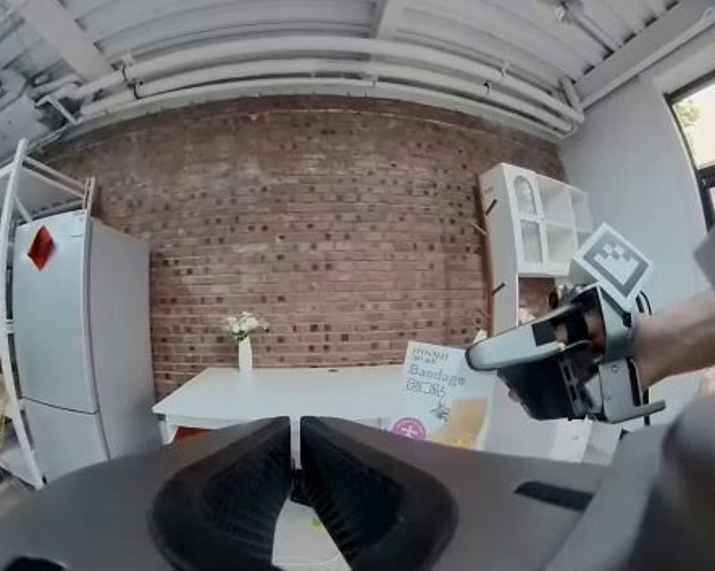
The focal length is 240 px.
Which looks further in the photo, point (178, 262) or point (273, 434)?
point (178, 262)

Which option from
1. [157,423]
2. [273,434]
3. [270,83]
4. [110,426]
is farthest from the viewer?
[270,83]

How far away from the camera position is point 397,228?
1.572 meters

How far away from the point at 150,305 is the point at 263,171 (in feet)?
3.644

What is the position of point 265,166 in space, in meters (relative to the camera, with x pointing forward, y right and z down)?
(1.384, -0.547, -0.762)

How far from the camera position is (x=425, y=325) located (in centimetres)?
157.7

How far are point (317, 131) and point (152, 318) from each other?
5.342ft

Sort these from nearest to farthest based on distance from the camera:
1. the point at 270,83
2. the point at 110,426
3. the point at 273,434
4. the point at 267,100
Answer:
the point at 273,434
the point at 110,426
the point at 270,83
the point at 267,100

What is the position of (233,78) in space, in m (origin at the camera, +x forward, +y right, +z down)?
(1.196, -0.721, -1.392)

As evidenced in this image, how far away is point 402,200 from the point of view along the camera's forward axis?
1597mm

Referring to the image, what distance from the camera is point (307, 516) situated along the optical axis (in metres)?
0.990

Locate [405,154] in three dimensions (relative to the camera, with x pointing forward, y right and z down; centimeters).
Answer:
(163.8, 36.3, -90.9)

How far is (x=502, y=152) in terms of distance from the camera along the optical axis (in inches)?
74.97

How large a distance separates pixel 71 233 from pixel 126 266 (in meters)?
0.351

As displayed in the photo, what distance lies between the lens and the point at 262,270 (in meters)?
1.339

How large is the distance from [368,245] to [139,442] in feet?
5.781

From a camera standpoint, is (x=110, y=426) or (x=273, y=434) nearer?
(x=273, y=434)

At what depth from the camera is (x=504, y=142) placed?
1926mm

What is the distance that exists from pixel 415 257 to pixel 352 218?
46.6 cm

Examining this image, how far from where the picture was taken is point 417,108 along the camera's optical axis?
1.711m

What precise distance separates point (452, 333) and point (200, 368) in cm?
162.6

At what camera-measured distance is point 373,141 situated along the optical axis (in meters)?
1.584
